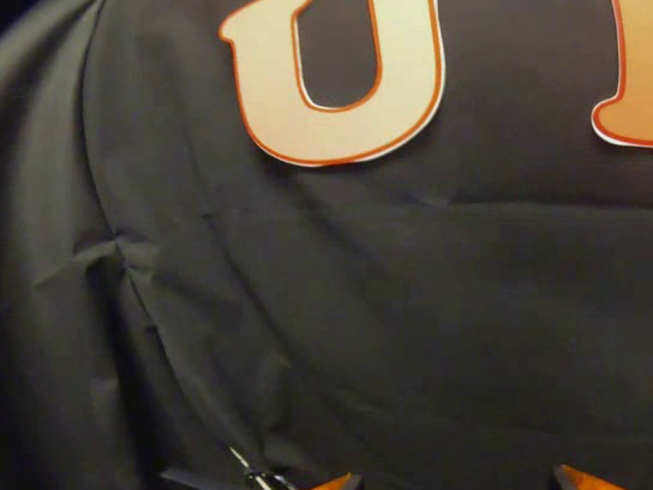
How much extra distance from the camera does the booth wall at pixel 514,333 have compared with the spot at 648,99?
0.157 metres

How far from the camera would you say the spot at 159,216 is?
0.607 metres

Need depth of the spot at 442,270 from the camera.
0.440 metres

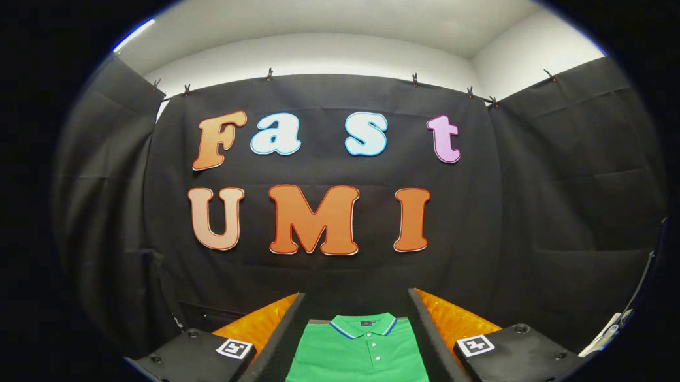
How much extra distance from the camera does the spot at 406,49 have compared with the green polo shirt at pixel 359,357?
0.974 metres

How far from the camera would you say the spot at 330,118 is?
0.968 metres

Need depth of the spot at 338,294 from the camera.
0.821 metres

